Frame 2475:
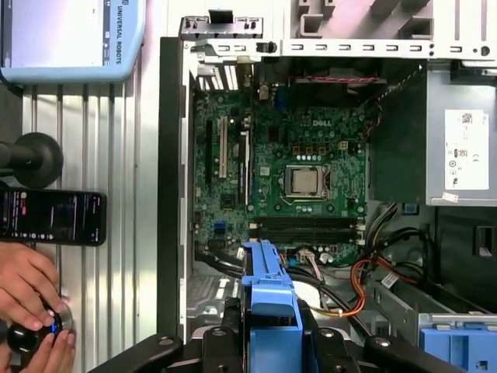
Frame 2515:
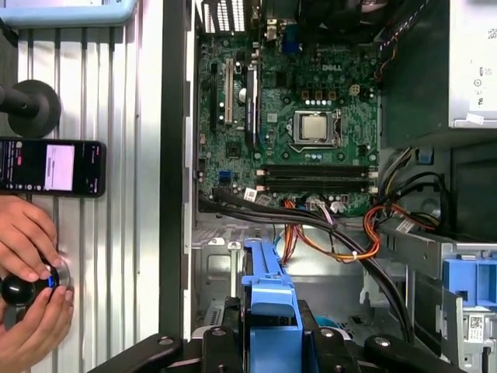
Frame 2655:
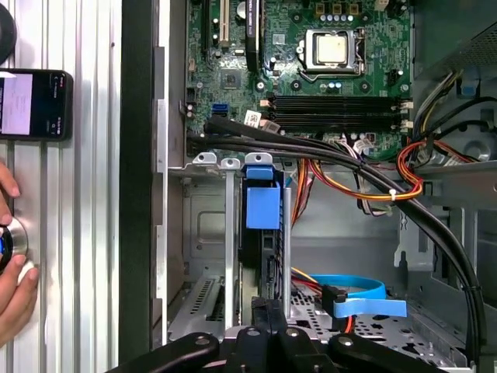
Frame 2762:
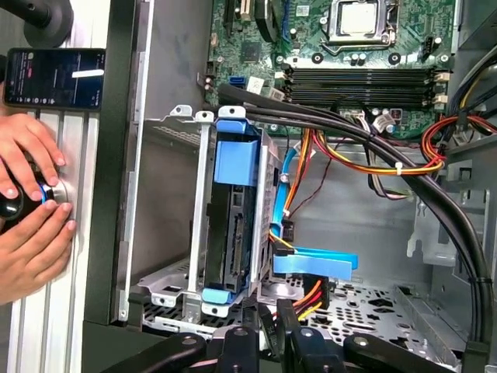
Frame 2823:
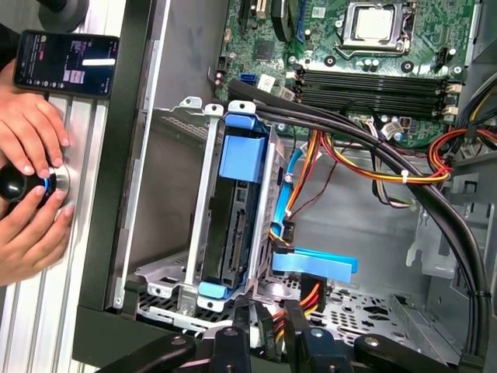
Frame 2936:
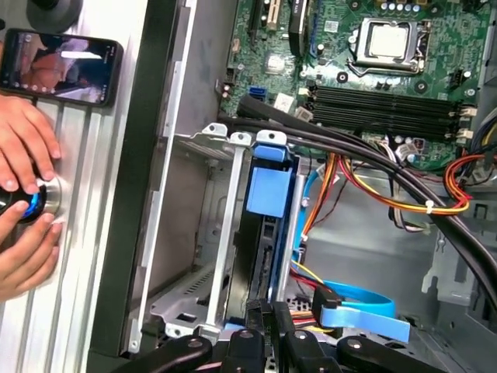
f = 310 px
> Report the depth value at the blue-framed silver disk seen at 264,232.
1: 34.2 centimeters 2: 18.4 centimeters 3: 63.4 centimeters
2
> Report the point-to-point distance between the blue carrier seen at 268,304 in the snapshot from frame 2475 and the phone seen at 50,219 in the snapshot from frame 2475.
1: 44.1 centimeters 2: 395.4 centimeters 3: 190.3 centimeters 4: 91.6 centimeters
1
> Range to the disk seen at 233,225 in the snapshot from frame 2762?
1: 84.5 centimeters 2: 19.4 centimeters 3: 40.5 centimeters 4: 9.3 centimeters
2
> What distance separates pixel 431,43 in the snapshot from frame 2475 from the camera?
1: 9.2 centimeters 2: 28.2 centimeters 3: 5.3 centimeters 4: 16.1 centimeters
2
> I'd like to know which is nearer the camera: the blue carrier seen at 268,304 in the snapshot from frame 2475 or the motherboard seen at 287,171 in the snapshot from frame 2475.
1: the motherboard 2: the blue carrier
2
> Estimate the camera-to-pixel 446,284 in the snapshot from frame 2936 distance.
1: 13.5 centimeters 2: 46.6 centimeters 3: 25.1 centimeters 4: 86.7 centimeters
3
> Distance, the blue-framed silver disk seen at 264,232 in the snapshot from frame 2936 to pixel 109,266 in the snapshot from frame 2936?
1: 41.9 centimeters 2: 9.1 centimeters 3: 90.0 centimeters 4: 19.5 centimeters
2
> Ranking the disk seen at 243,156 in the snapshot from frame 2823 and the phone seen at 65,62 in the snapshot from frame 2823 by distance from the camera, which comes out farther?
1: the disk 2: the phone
2
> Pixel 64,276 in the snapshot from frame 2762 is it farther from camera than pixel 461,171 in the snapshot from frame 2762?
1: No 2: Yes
2
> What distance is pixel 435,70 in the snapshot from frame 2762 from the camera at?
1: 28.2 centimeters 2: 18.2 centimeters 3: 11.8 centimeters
1
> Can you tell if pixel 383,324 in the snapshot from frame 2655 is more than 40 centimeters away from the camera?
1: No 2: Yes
1
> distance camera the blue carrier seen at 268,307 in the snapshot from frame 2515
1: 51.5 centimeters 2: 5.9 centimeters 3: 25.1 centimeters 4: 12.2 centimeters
4
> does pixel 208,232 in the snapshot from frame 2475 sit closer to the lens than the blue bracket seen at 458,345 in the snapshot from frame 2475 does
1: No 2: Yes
1
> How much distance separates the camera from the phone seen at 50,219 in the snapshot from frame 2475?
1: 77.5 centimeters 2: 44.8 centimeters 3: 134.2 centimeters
2
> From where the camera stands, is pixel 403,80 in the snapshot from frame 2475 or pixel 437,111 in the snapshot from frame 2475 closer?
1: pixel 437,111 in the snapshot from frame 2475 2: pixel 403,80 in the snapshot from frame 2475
1
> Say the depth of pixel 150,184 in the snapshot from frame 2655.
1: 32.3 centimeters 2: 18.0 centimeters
2
